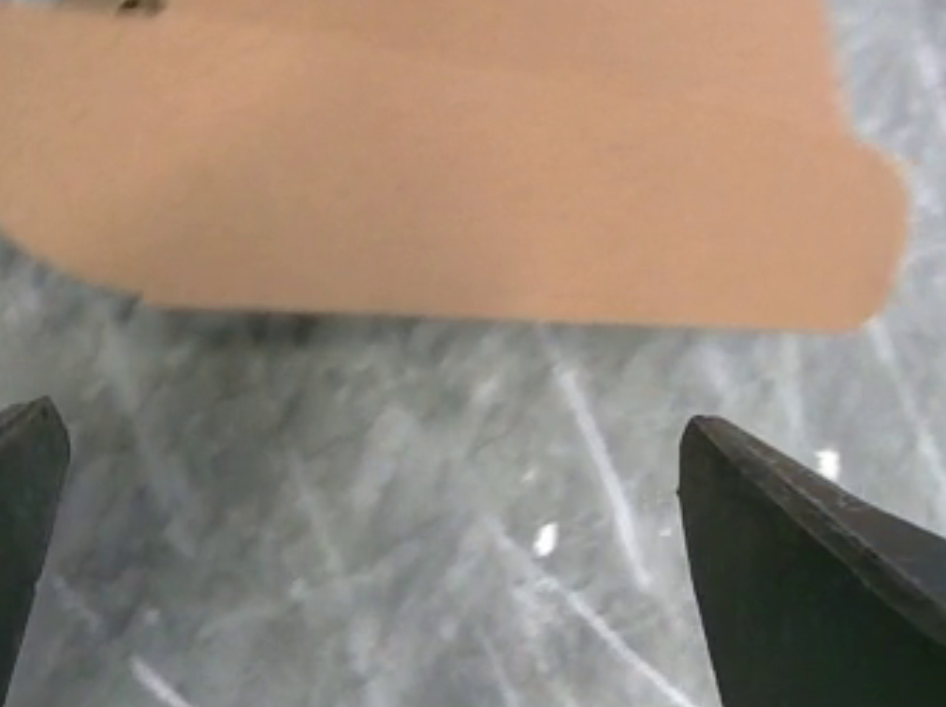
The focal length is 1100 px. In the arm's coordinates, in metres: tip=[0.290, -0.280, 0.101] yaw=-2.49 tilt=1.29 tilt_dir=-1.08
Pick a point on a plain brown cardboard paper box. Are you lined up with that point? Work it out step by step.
Plain brown cardboard paper box: at (484, 60)
Going straight down, the gripper lands at: (172, 526)
Gap right in the image ≈ 0.039 m
Gap up in the image ≈ 0.090 m
Image right, in the arm's axes = (cos(yaw), sin(yaw)) = (cos(-2.49), sin(-2.49)) = (-0.795, -0.606)
Image up, in the arm's axes = (-sin(yaw), cos(yaw)) = (0.606, -0.795)
Move = gap right · image right + gap up · image up = 0.039 · (-0.795, -0.606) + 0.090 · (0.606, -0.795) = (0.024, -0.095) m
New position = tip + move = (0.290, -0.280) + (0.024, -0.095) = (0.314, -0.375) m
Length of the move = √(0.024² + (-0.095)²) = 0.098 m
Lined up (within 0.02 m)? 0.098 ≥ 0.02, so no
